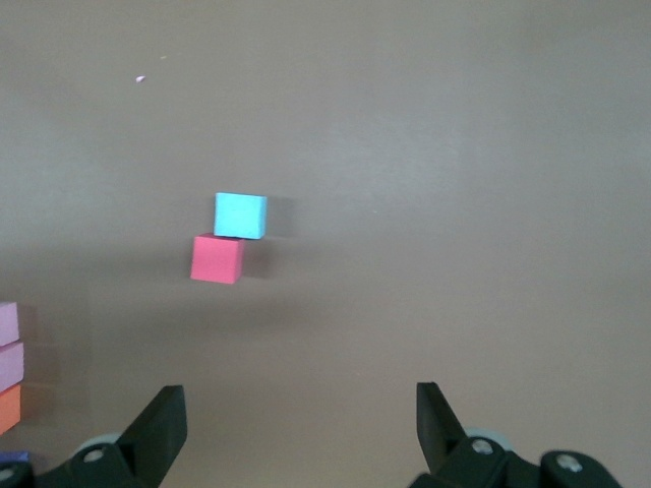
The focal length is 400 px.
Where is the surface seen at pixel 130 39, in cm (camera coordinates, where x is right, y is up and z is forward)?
(-28.4, 29.8, 56.2)

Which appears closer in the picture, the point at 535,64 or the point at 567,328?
the point at 535,64

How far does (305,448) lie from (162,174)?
0.49m

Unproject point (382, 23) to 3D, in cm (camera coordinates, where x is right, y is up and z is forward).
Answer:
(7.9, 31.9, 56.2)

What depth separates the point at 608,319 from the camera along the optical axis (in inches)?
24.18

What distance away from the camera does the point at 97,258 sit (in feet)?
1.96

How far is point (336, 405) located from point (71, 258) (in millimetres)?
470

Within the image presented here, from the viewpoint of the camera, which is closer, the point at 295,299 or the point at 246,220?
the point at 246,220

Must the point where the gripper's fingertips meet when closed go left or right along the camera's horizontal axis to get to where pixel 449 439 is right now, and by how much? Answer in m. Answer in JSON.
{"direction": "right", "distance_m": 0.046}

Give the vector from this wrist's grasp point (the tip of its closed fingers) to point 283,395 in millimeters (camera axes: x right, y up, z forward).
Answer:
(-60, -180, 461)

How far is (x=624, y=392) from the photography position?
0.63 metres

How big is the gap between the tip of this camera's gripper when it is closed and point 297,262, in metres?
0.44

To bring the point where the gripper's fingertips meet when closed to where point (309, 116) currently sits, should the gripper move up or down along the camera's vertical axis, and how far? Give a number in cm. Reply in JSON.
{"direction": "up", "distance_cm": 24.9}

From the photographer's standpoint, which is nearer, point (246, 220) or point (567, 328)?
point (246, 220)

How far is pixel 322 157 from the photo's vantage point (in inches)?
22.95

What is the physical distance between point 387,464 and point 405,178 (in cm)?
46.2

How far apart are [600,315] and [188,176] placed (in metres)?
0.67

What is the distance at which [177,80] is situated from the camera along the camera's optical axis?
569mm

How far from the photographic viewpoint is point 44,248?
0.59 meters

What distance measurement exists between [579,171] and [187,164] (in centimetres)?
58.6

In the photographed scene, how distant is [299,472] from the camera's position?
64.0cm

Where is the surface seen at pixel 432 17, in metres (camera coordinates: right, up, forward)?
(0.151, 0.328, 0.561)

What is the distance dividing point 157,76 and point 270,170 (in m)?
0.21

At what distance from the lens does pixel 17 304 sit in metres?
0.60

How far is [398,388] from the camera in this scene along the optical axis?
2.051ft
